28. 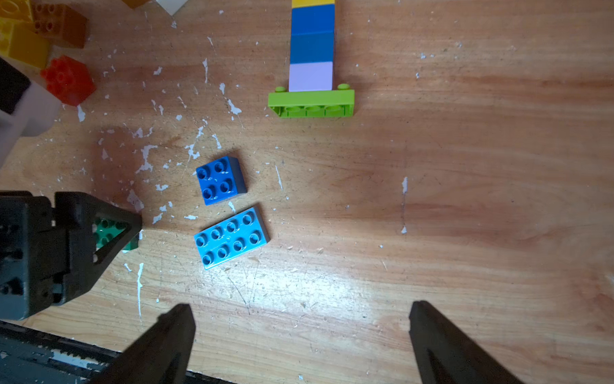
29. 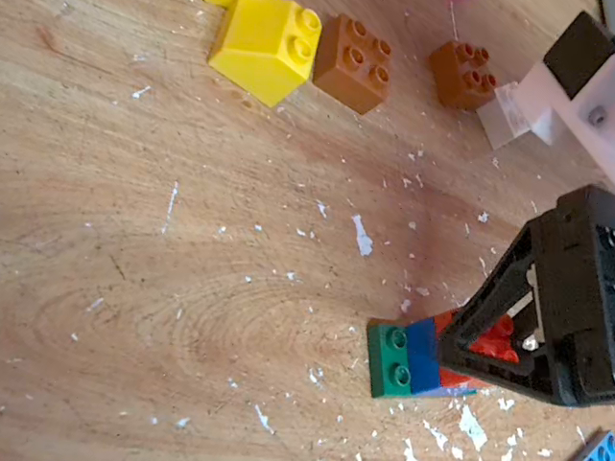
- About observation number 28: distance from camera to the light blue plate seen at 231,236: 20.1 cm
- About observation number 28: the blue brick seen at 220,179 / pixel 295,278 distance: 10.3 cm
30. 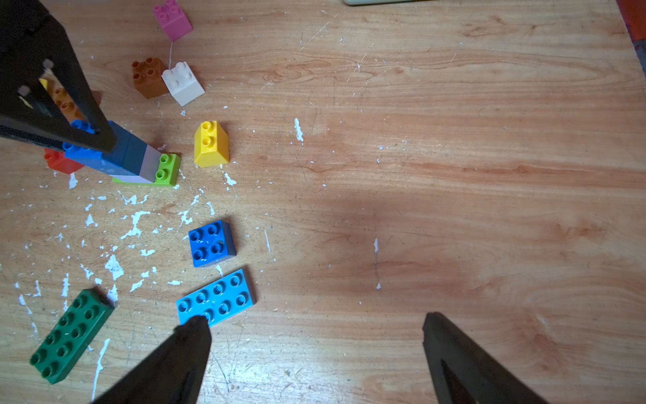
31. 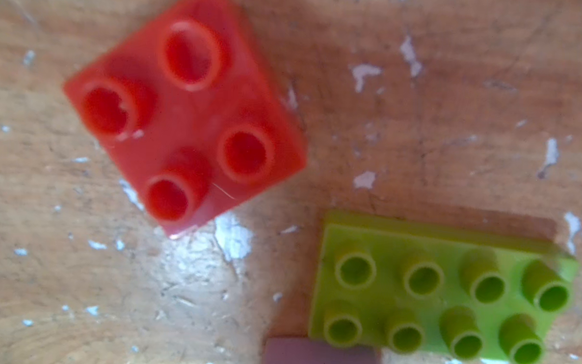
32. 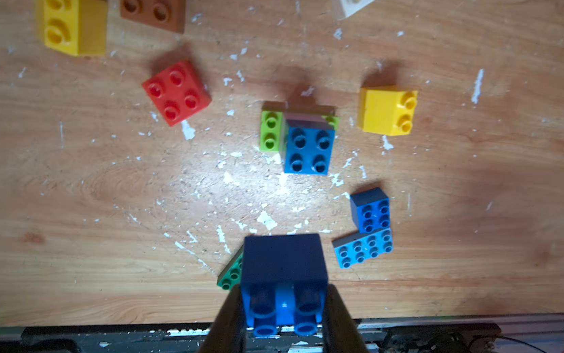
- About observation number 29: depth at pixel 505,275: 25.2 cm
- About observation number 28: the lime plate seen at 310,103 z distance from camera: 16.6 cm
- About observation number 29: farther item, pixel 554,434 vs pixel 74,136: pixel 554,434
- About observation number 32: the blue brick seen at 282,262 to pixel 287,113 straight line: 11.9 cm
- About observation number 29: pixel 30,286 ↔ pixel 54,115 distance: 5.8 cm
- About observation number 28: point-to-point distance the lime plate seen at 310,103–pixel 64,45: 28.5 cm
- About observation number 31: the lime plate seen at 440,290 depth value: 7.7 cm
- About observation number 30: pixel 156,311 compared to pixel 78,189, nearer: pixel 156,311
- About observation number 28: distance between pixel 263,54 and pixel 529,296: 27.8 cm
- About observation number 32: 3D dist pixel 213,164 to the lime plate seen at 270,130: 6.0 cm
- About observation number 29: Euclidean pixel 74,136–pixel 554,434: 28.9 cm
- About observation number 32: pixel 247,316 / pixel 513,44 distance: 27.9 cm
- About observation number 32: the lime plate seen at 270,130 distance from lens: 18.2 cm
